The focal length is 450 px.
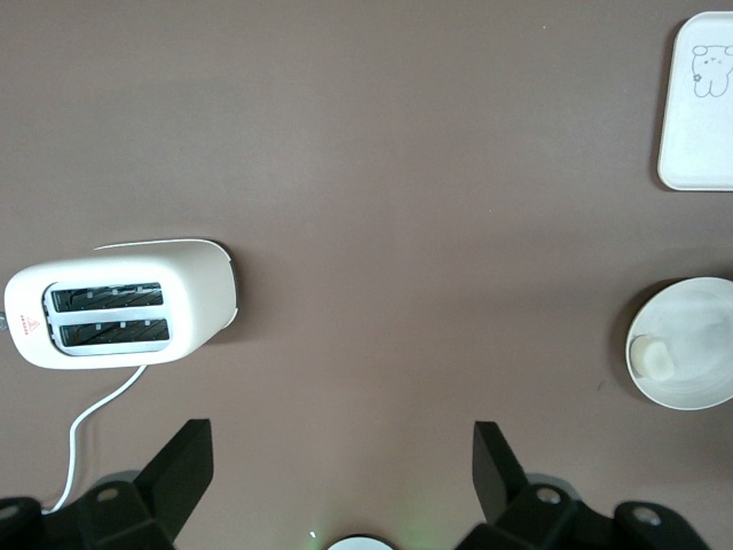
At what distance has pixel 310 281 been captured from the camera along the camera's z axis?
65.3cm

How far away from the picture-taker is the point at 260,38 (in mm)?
589

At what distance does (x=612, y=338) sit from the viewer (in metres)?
0.659

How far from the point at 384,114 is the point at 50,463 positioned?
76.7cm

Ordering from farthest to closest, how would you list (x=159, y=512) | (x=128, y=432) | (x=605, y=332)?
(x=128, y=432) → (x=605, y=332) → (x=159, y=512)

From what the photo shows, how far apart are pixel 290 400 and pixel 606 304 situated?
19.58 inches

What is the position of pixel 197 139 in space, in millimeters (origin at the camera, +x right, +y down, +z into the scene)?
(-241, -197, 617)

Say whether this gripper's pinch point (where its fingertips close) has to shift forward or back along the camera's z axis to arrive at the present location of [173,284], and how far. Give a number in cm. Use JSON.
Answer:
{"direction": "forward", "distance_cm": 32.7}

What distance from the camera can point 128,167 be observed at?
0.628 m

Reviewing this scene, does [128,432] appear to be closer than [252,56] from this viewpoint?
No

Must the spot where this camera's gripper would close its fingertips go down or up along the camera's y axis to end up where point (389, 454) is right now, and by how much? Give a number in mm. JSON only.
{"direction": "down", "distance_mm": 215}

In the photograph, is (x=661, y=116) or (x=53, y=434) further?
(x=53, y=434)

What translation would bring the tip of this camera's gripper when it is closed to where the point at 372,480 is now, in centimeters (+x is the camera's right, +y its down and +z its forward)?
(1.5, 26.2, 55.0)

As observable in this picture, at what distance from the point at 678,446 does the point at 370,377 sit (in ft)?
1.630

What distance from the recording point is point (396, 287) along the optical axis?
0.651 meters

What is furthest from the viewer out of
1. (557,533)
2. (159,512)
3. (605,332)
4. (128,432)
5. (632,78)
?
(128,432)

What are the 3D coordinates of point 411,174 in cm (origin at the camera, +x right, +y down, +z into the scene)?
(5.8, -14.7, 61.9)

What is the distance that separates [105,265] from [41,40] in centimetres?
35.5

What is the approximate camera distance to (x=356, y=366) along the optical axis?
677 mm

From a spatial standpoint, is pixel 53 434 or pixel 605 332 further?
pixel 53 434

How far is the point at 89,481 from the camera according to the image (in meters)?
0.729

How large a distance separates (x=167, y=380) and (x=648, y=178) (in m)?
0.769

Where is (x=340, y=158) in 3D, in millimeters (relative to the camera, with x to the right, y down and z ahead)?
(-41, -168, 617)

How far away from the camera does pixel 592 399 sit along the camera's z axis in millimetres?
678

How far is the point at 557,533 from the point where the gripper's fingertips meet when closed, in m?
0.088

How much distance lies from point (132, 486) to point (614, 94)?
27.08 inches

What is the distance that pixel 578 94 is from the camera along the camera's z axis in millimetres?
592
